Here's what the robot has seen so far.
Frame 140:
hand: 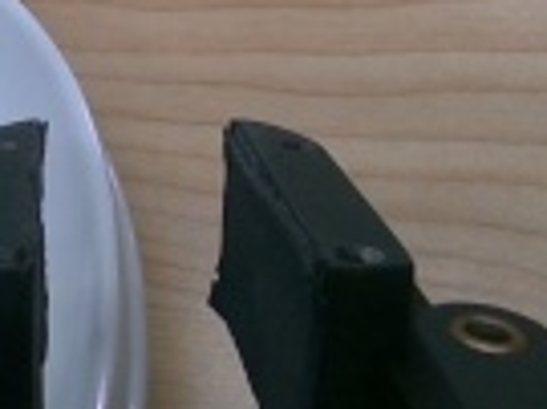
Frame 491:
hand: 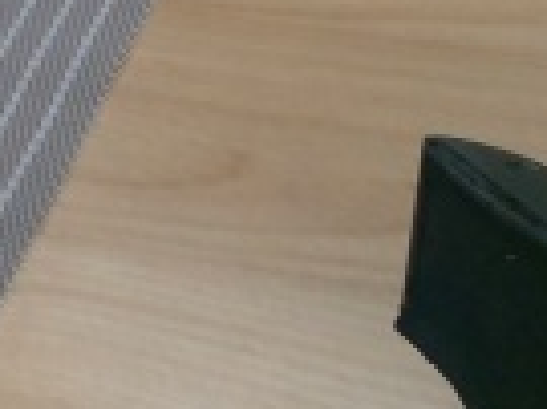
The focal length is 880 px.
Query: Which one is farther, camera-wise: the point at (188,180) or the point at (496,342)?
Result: The point at (188,180) is deeper.
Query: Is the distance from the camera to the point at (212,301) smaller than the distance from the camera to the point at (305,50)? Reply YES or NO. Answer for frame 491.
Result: YES.
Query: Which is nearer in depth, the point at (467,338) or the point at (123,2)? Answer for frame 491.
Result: The point at (467,338) is closer.
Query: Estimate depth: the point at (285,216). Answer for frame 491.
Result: That's 19.9 centimeters.
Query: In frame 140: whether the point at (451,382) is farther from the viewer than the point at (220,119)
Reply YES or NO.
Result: NO.
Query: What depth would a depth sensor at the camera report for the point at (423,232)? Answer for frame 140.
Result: About 15.2 centimeters from the camera.
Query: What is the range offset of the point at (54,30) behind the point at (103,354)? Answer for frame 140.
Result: Roughly 8.8 centimeters farther from the camera.
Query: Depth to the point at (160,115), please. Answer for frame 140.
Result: It's 17.0 centimeters away.
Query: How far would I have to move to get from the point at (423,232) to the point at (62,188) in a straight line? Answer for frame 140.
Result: Best guess: 6.1 centimeters.
